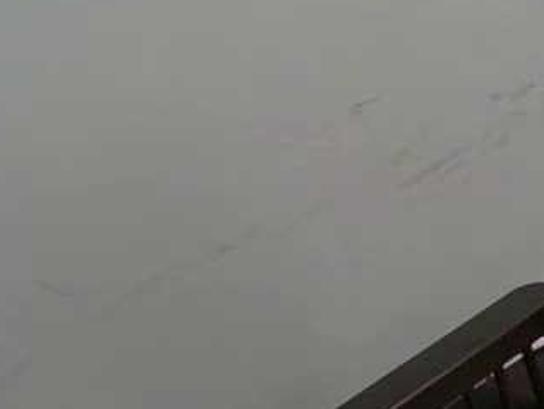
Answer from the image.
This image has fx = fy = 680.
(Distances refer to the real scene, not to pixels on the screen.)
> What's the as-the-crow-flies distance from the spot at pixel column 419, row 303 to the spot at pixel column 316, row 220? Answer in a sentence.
They're about 107 millimetres apart.
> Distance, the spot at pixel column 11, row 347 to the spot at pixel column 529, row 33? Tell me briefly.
Roughly 422 millimetres in a straight line.
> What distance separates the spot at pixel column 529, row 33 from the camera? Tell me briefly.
Roughly 518 millimetres.
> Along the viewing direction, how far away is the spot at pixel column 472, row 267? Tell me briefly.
Depth: 515 millimetres.
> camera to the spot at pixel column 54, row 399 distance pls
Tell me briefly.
Around 398 millimetres.
